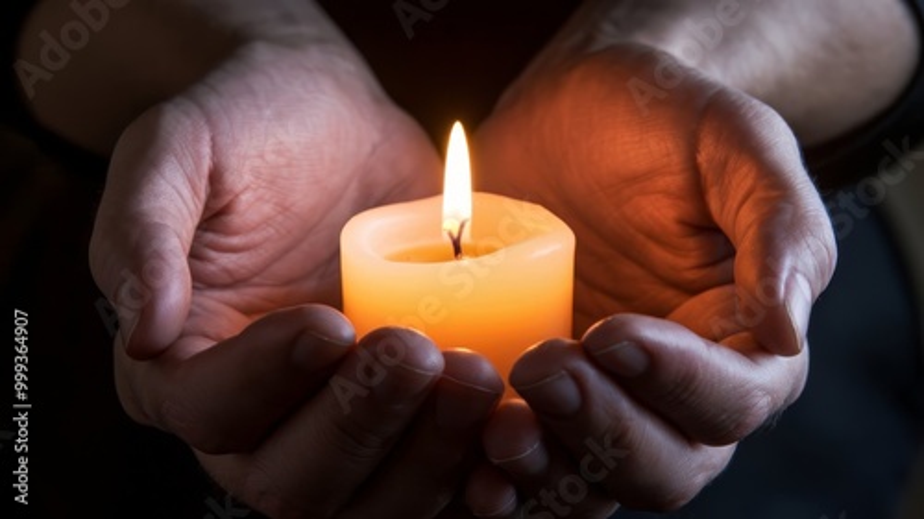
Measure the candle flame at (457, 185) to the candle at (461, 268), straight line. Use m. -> 0.030 meters.
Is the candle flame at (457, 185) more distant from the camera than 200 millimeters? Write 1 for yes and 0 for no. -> 1
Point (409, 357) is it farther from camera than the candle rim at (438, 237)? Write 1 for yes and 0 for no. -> 0
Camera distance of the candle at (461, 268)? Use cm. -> 38.3 centimeters.
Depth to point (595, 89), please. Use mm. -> 461 millimeters.
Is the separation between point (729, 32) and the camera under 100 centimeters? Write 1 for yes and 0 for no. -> 1
